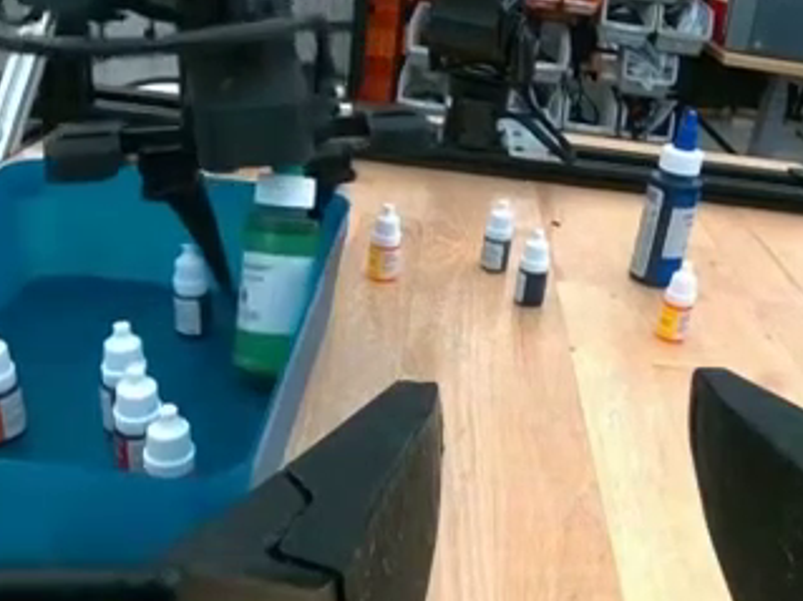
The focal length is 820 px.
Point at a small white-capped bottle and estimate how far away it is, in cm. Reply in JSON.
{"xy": [192, 290], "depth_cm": 40.8}
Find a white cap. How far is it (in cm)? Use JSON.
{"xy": [169, 446], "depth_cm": 27.4}
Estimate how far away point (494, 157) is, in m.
0.734
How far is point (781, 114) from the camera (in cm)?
255.2
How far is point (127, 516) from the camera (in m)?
0.238
